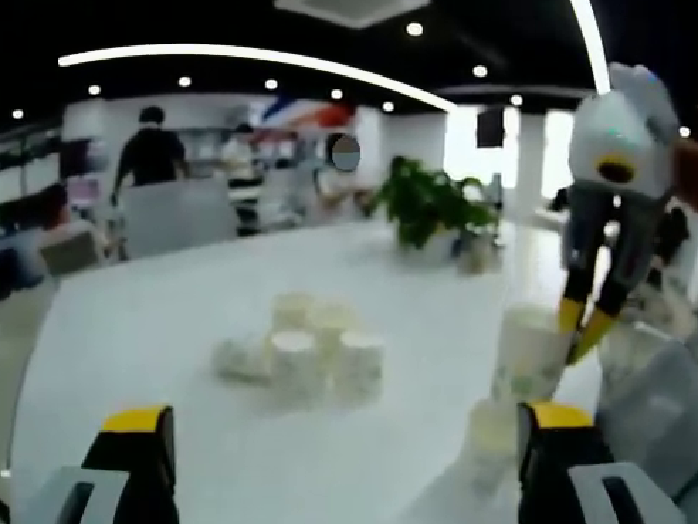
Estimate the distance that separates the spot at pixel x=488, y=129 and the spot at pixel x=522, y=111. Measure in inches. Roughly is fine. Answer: 126 inches
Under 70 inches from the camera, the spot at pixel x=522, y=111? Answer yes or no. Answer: no
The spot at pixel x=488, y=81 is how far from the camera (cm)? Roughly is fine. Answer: 381 centimetres
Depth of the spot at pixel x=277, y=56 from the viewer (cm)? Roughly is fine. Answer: 310 centimetres
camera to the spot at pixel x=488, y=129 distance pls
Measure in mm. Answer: 1966 millimetres
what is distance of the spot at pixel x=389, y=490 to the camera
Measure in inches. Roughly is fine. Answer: 9 inches
